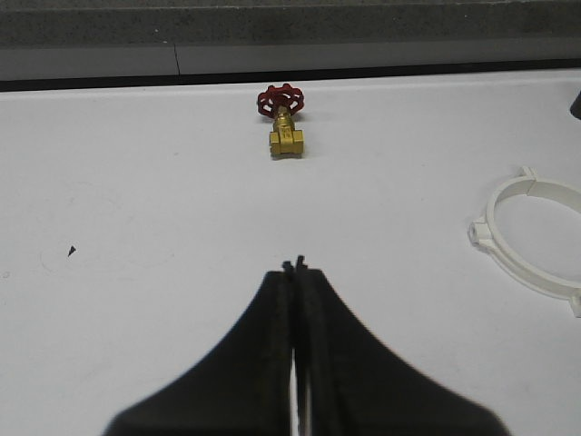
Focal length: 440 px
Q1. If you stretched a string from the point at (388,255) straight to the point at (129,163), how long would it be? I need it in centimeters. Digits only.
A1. 27.0

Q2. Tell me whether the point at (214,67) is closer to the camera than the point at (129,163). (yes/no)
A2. No

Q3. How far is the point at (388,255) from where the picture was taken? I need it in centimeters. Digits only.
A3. 39.2

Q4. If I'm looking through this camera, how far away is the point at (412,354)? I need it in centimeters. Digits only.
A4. 33.7

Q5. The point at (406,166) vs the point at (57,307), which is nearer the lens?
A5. point at (57,307)

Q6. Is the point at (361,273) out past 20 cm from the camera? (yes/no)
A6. Yes

